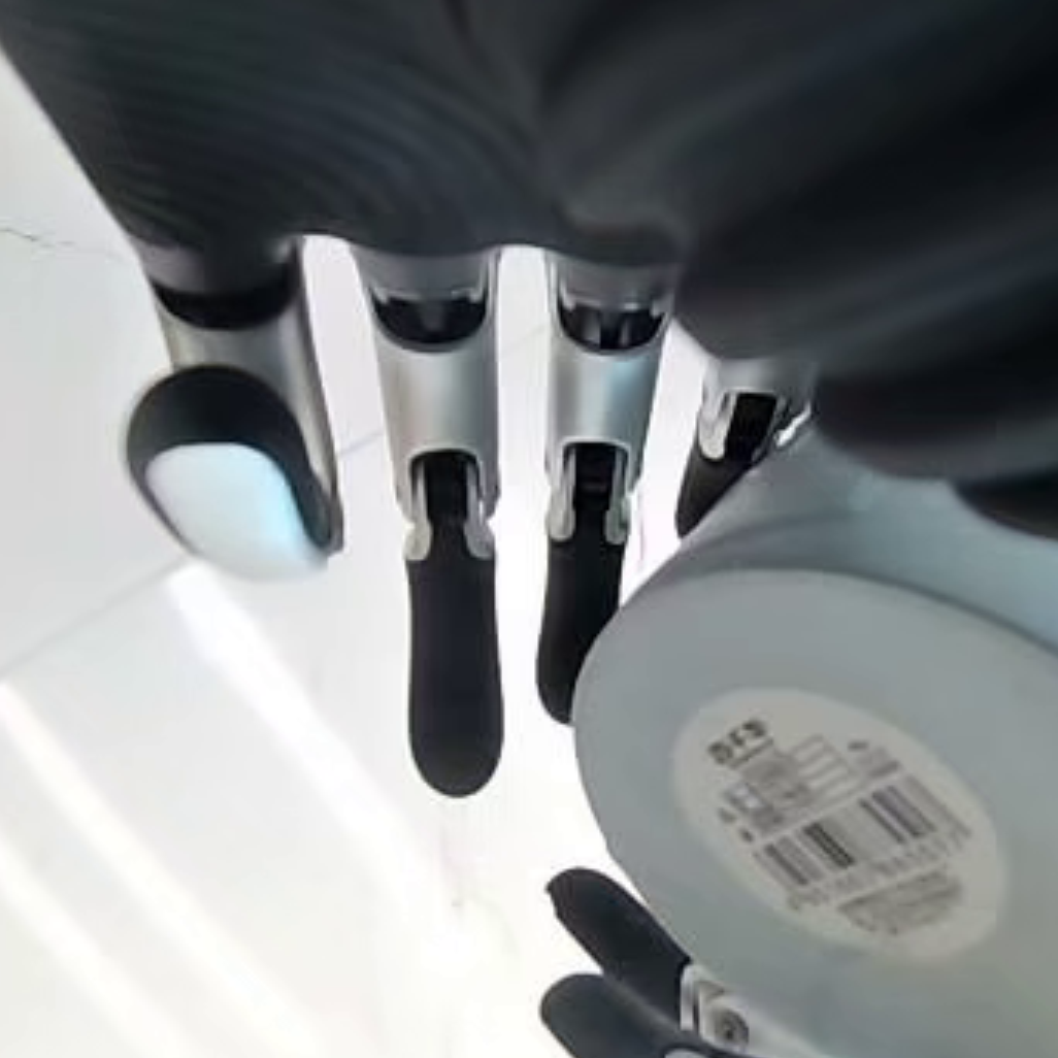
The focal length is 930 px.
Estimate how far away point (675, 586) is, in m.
0.109
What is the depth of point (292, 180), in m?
0.072
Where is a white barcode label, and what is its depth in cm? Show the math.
Location: (830, 812)
Edges: (688, 734), (996, 910)
Span in pixels = √((996 - 688)² + (910 - 734)²) = 355 px
Actual span ≈ 4.1 cm
Depth = focal length · actual span / span in pixels = 930 · 4.1 / 355 = 10.7 cm
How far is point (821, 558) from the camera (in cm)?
10.0
